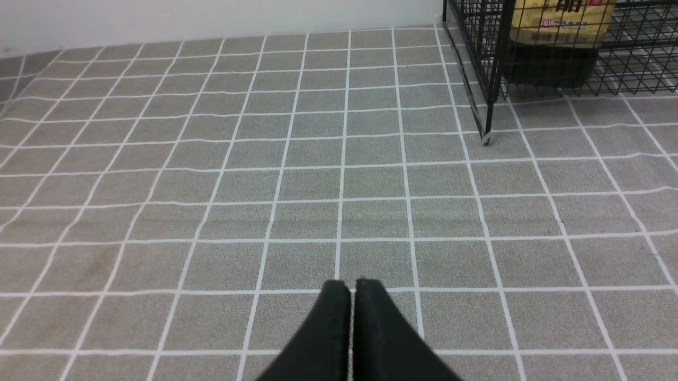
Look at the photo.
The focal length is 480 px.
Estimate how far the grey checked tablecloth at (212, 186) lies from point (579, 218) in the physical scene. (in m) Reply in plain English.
roughly 0.260 m
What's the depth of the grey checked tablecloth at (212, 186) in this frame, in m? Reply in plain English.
Somewhere near 0.363 m.
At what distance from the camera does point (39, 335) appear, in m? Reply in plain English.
Close to 0.273 m.
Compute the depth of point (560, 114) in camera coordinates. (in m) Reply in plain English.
It's 0.401 m away.
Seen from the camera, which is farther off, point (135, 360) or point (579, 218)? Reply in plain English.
Point (579, 218) is more distant.
